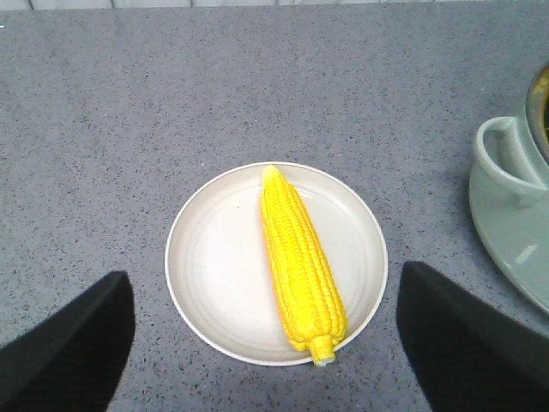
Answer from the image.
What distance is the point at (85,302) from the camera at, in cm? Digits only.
9.8
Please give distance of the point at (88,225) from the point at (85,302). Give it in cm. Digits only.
35.4
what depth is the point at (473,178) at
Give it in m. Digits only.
0.391
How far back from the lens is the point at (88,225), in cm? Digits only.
42.5
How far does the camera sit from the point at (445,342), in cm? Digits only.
9.6
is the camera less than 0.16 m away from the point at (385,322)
no
